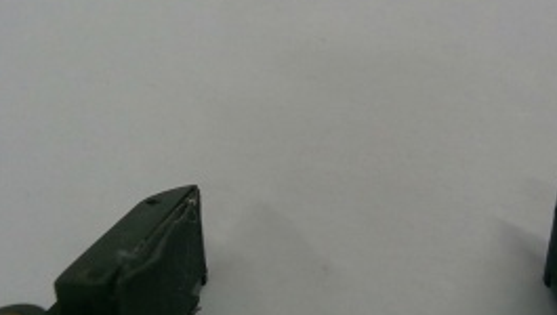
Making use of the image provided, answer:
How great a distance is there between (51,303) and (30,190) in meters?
0.033

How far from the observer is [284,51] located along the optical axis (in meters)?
0.141

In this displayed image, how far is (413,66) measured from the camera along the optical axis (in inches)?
5.23

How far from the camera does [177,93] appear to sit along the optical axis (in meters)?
0.137

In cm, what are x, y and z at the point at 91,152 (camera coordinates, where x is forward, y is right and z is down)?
(12.9, -4.9, -0.1)

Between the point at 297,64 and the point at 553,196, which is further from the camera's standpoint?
the point at 297,64

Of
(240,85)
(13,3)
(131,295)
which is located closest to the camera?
(131,295)

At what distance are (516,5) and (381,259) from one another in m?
0.098

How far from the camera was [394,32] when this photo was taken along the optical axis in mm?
141

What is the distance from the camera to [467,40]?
0.136 m

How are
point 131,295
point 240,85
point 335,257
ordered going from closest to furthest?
point 131,295 < point 335,257 < point 240,85

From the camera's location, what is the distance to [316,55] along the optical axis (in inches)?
5.46

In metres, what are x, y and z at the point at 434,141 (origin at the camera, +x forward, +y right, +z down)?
(0.119, 0.042, -0.004)

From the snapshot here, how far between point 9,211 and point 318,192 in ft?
0.252

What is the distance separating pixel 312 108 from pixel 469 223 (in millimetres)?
52

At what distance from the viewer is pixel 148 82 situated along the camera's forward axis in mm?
140

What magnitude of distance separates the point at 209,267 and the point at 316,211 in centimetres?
2.9

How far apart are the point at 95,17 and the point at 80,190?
6.4 centimetres

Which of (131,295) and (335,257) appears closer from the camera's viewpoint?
(131,295)

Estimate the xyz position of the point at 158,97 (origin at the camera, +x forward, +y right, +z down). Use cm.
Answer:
(13.6, -3.3, -1.7)

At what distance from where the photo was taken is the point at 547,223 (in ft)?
0.339

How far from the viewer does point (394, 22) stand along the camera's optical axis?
5.65 inches

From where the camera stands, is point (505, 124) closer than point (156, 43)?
Yes
